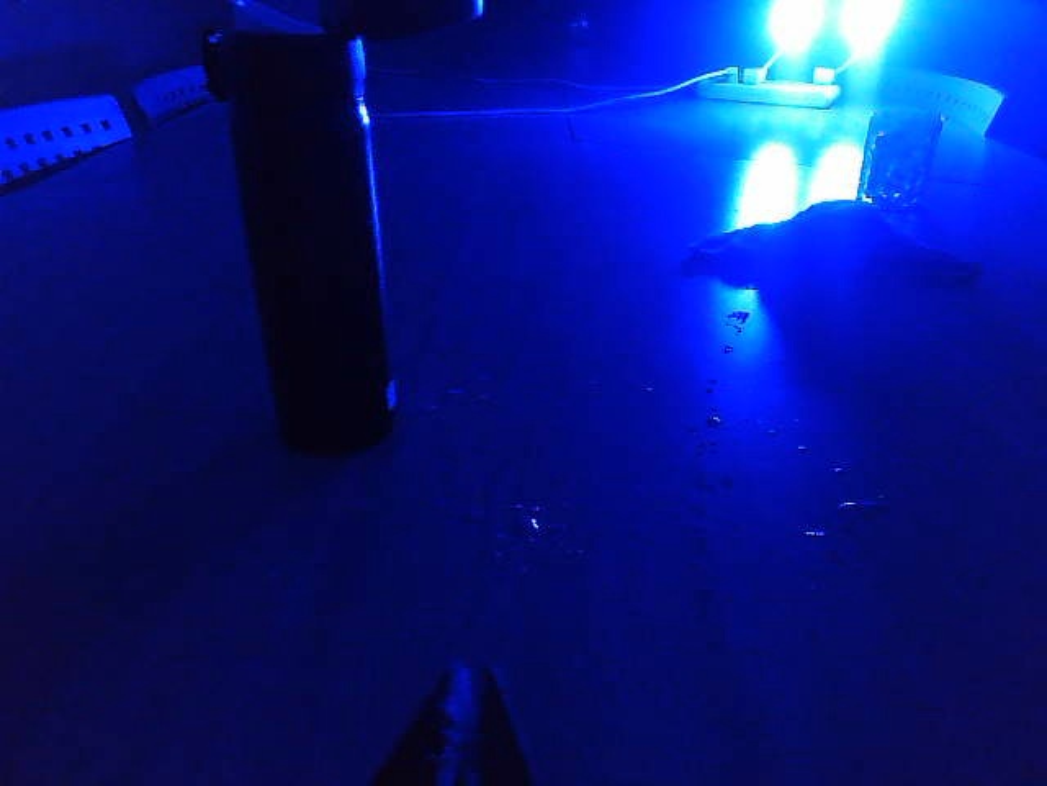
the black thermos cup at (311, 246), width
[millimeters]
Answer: 61 mm.
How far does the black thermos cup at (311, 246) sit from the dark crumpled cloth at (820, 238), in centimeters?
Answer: 52.1 cm.
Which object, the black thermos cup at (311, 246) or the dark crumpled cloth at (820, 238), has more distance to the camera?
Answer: The dark crumpled cloth.
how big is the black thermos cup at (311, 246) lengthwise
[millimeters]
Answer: 205 mm.
